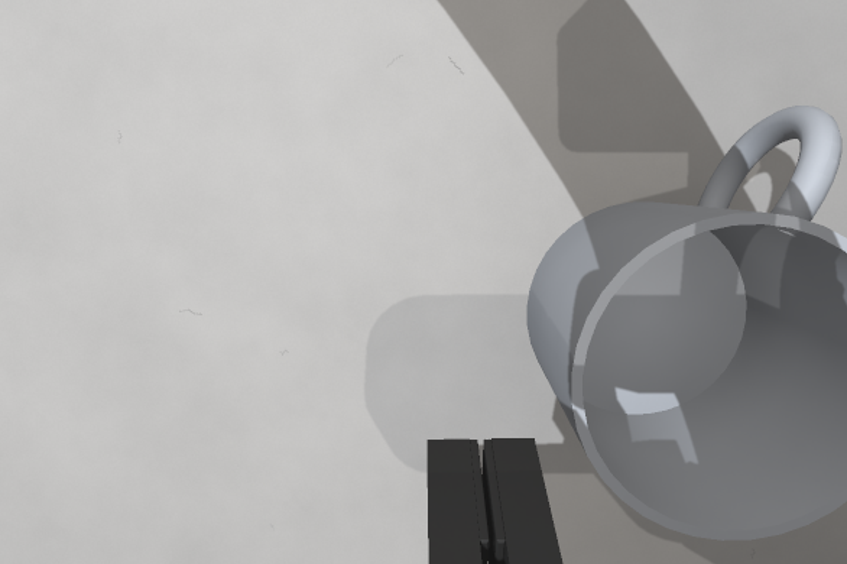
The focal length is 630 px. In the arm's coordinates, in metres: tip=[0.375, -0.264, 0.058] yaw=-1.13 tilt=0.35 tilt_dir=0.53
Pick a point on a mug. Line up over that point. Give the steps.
Mug: at (723, 347)
Going straight down, the gripper lands at: (460, 316)
Error right in the picture: about 0.106 m
Error up in the picture: about -0.012 m
Picture right, in the arm's axes = (cos(yaw), sin(yaw)) = (cos(-1.13), sin(-1.13)) = (0.427, -0.904)
Picture up, in the arm's axes = (-sin(yaw), cos(yaw)) = (0.904, 0.427)
Move = error right * picture right + error up * picture up = 0.106 * (0.427, -0.904) + (-0.012) * (0.904, 0.427) = (0.034, -0.101) m
New position = tip + move = (0.375, -0.264) + (0.034, -0.101) = (0.409, -0.365) m
Distance to move = sqrt(0.034^2 + (-0.101)^2) = 0.107 m
Lined up before the move (within 0.02 m)? 0.107 >= 0.02, so no
